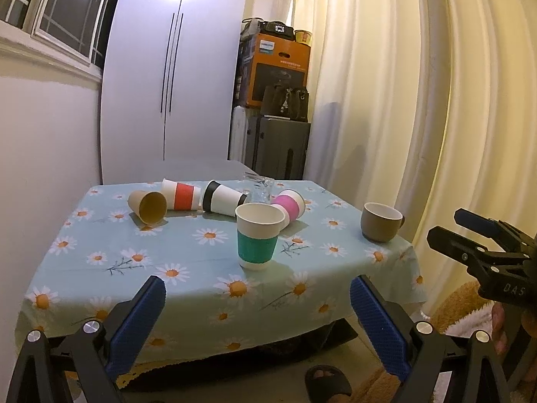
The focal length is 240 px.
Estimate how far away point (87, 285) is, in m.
0.274
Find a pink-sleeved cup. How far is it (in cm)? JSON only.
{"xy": [289, 200], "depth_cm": 51.4}
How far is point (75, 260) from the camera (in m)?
0.312
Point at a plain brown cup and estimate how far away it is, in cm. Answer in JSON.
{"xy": [380, 221], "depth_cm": 47.5}
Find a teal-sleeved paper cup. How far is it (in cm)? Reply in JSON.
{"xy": [254, 235], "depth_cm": 34.1}
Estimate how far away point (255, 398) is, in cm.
49.8
